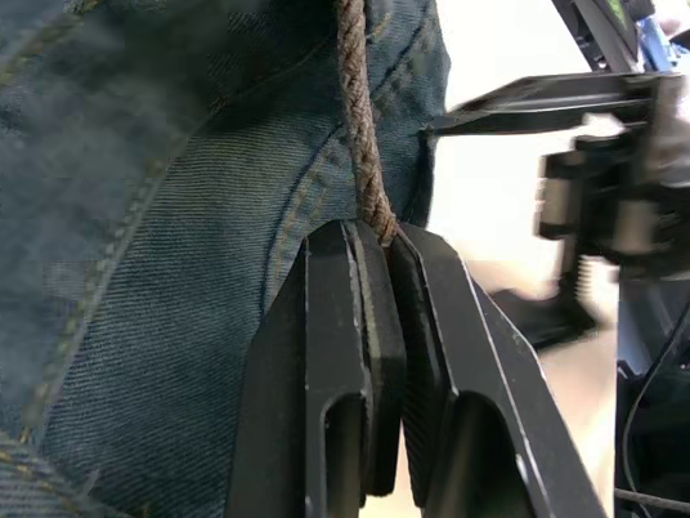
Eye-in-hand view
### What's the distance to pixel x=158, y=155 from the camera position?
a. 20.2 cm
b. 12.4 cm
b

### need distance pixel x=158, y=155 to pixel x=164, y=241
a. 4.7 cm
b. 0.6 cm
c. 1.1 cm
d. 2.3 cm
d

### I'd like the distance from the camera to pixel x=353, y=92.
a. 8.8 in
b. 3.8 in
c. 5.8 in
b

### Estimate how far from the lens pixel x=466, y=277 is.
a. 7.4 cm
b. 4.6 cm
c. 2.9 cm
a

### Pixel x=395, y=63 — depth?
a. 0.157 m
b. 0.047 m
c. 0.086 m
a

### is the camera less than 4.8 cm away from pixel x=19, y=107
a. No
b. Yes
a

